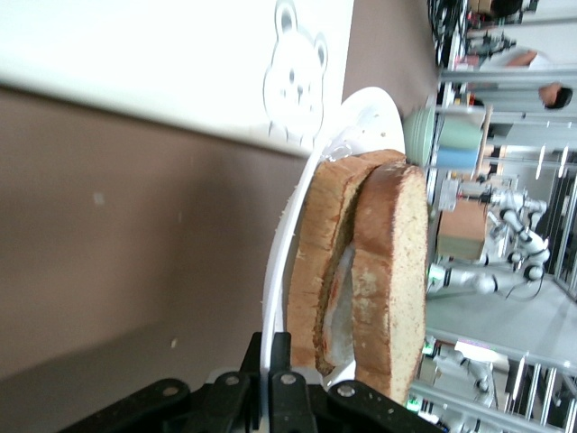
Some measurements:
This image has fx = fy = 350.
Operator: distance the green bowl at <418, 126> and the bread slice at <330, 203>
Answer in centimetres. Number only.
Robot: 61.4
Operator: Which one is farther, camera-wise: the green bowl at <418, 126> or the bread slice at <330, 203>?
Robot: green bowl
